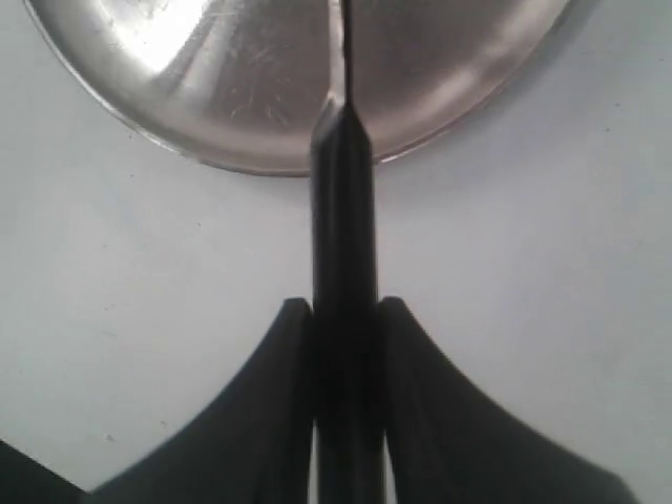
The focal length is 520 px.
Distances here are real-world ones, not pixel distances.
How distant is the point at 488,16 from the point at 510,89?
34 millimetres

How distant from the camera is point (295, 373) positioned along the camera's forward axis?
0.285ft

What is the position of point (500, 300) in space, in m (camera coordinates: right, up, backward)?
(0.076, -0.034, -0.238)

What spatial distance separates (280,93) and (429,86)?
0.226ft

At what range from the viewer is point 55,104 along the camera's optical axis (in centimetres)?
27.3

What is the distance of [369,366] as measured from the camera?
8.9 centimetres

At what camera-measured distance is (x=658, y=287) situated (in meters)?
0.226

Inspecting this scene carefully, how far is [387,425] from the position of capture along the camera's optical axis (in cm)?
7.2

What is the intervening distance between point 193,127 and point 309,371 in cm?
18.7

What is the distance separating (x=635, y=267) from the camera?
8.94 inches

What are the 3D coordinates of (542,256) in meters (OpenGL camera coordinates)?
(0.093, -0.013, -0.234)

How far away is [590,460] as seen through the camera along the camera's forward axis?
0.772 ft

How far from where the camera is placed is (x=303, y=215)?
9.95 inches

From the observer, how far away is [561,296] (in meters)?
0.233

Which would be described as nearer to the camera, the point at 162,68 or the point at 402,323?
the point at 402,323

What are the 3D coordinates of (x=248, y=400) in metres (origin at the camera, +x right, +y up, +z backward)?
(-0.013, -0.027, -0.080)

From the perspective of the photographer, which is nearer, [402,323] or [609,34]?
[402,323]

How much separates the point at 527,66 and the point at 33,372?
0.976ft

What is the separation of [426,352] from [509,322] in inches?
6.41

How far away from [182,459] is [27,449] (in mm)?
289
